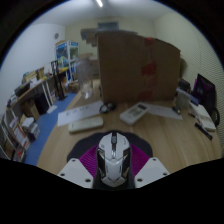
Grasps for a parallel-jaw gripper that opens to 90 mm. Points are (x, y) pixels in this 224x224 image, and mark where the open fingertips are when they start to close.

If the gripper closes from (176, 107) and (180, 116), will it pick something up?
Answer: Yes

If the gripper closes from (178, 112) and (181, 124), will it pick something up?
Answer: No

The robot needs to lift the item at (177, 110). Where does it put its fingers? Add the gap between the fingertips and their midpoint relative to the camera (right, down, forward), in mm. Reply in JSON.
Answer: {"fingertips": [[171, 106], [181, 114]], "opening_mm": 70, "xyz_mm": [298, -6, 327]}

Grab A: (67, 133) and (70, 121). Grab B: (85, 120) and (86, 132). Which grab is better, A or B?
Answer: B

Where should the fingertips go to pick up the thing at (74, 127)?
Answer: [[83, 135], [89, 117]]

